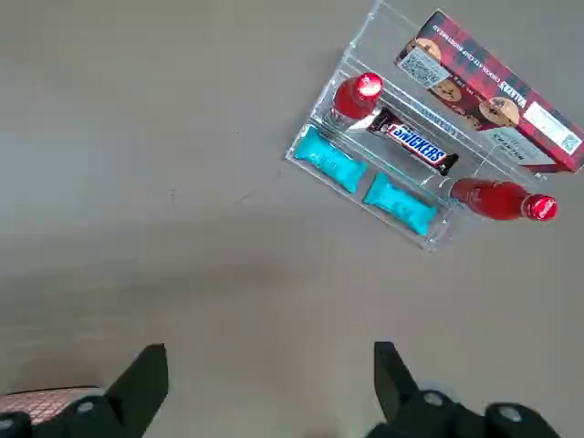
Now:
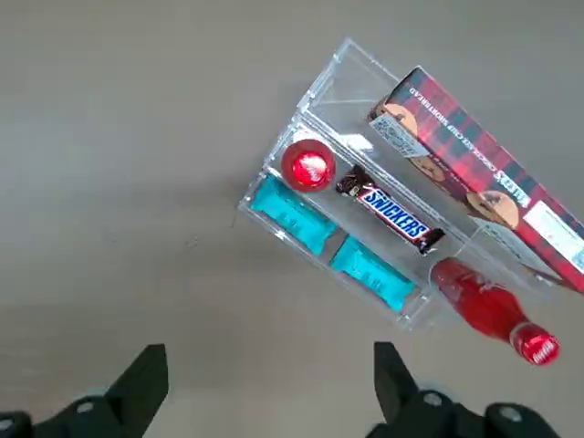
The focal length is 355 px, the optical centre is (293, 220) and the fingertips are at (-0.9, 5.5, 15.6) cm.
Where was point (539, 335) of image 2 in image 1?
[541, 198]
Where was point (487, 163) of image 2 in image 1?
[493, 77]
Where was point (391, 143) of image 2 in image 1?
[415, 78]
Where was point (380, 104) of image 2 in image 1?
[411, 42]
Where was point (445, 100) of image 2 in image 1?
[459, 33]
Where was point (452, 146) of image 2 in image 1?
[467, 65]
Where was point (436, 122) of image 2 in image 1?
[454, 49]
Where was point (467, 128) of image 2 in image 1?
[477, 52]
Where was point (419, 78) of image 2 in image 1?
[439, 18]
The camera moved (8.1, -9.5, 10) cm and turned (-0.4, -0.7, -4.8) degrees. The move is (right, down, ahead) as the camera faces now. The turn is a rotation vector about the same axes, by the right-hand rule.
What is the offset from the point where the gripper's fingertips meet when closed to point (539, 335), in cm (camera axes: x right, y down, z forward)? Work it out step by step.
Match in image 1: (541, 198)
Lens distortion: small
Without the rotation = (541, 198) rotated by (0.4, 0.7, 4.8) degrees = (549, 217)
Shift in y = 217 - 335 = -118 px
Pixels from centre = 217 - 220 = -3 px
Depth = (focal length × move down - pixels from centre × move ahead) / shift = (355 × (-9.5) - (-3) × 10) / (-118) = (-3372.5 - (-30)) / (-118) = -3342.5 / (-118) = 28.3 cm
Right of the camera ≈ 19.9 cm
Down from the camera ≈ 9.3 cm
Offset = (right, down, depth) - fingertips = (19.9, 9.3, 28.3) - (-0.9, 5.5, 15.6) = (20.8, 3.8, 12.7) cm
Is that point where the fingertips would close? no
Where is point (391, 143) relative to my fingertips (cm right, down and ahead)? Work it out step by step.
Match in image 1: (415, 78)
Lens distortion: small
Without the rotation = (415, 78) rotated by (0.4, 0.7, 4.8) degrees = (432, 85)
Shift in y = 85 - 143 = -58 px
Pixels from centre = 85 - 220 = -135 px
Depth = (focal length × move down - pixels from centre × move ahead) / shift = (355 × (-9.5) - (-135) × 10) / (-58) = (-3372.5 - (-1350)) / (-58) = -2022.5 / (-58) = 34.9 cm
Right of the camera = (x - centre x) × depth / focal length = (391 - 293) × 34.9 / 355 = 9.6 cm
Down from the camera = (y - centre y) × depth / focal length = (143 - 220) × 34.9 / 355 = -7.6 cm
Offset = (right, down, depth) - fingertips = (9.6, -7.6, 34.9) - (-0.9, 5.5, 15.6) = (10.5, -13.1, 19.3) cm
Is that point where the fingertips would close? no
